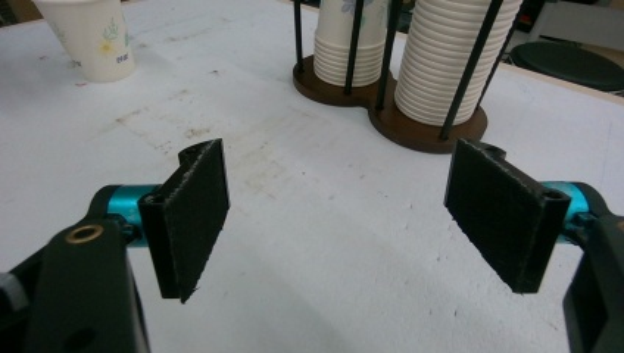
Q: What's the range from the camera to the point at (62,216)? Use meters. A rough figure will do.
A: Approx. 0.21 m
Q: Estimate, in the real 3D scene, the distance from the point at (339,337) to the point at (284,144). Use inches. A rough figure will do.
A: Approx. 6 in
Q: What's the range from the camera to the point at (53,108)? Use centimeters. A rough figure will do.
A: Approx. 30 cm
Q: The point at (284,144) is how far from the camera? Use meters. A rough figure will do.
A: Approx. 0.27 m
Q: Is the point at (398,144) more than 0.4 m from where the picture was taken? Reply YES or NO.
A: NO
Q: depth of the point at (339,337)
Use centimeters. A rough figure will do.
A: Approx. 16 cm
